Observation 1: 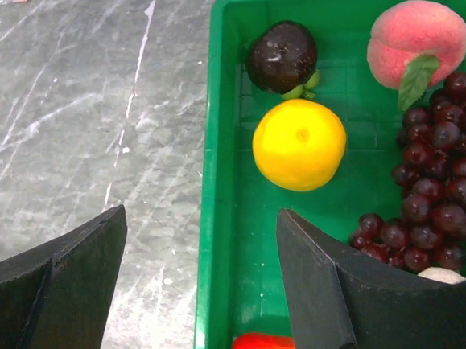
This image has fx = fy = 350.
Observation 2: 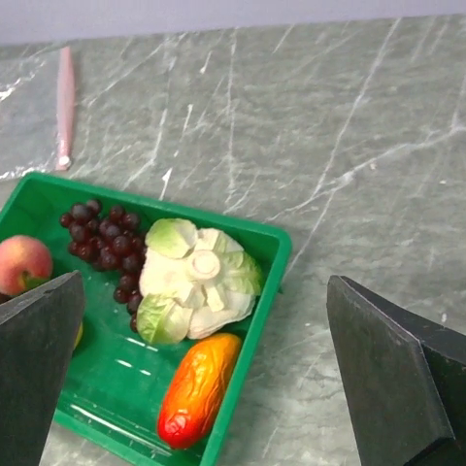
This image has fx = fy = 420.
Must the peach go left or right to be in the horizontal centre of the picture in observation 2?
right
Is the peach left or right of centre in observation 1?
right
